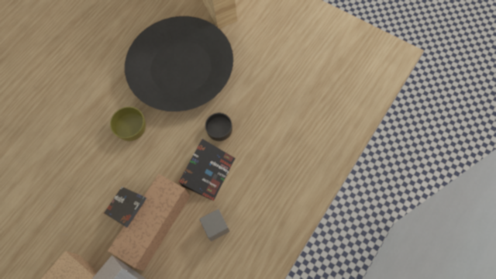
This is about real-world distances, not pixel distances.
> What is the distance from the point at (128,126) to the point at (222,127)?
14.4cm
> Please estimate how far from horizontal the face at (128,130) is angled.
0 deg
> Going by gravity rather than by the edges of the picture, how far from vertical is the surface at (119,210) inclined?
48 deg
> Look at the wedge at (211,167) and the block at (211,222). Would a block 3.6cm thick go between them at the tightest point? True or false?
False
